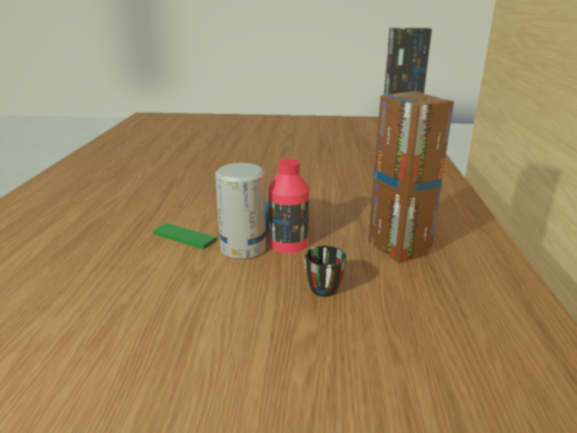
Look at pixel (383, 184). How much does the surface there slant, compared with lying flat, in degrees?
About 90 deg.
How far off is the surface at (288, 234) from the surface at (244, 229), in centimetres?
About 6.5 cm.
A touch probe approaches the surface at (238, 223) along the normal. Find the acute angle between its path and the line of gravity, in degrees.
About 90 deg.
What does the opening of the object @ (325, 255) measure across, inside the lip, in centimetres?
About 4.5 cm.
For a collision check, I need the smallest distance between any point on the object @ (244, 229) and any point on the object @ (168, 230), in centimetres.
About 1.6 cm.
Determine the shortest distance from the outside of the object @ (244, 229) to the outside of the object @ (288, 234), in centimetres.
About 0.6 cm.
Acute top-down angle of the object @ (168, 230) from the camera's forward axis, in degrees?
About 61 deg.
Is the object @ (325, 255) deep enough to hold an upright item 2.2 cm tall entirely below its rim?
Yes.
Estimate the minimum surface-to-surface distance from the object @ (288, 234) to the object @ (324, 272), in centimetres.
About 7.5 cm.
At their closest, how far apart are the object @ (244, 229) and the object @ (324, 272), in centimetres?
About 9.2 cm.
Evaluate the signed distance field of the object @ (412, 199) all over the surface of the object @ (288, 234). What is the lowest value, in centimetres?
About 9.0 cm.
